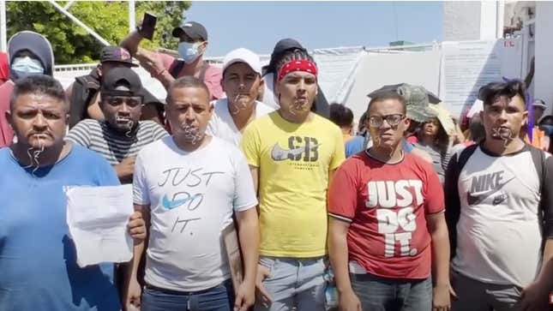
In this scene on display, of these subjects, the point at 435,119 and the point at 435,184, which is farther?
the point at 435,119

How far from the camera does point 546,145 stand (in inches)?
272

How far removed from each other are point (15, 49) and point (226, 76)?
131cm

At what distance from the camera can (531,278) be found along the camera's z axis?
11.1ft

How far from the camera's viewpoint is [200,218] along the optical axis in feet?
9.88

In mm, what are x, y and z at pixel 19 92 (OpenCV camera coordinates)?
(-1079, -266, 2662)

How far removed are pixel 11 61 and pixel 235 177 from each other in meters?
1.72

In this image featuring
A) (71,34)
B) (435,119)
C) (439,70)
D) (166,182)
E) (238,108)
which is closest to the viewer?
(166,182)

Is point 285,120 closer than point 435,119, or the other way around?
point 285,120

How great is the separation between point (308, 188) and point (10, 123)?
147 centimetres

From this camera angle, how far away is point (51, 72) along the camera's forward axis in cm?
391

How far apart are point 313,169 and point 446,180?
0.84 meters

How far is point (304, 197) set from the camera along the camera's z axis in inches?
130

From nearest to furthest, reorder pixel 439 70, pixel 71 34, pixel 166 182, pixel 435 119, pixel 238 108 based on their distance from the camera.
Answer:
pixel 166 182, pixel 238 108, pixel 435 119, pixel 439 70, pixel 71 34

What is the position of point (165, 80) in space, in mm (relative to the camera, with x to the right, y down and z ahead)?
(-823, -562, 4723)

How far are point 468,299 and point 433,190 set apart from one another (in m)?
0.69

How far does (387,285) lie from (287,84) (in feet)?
3.89

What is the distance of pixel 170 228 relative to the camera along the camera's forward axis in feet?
9.89

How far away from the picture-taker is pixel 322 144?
3381mm

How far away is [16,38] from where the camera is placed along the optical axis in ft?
12.8

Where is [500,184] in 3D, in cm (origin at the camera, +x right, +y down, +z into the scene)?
(119, 16, 338)

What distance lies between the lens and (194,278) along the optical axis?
10.0 feet
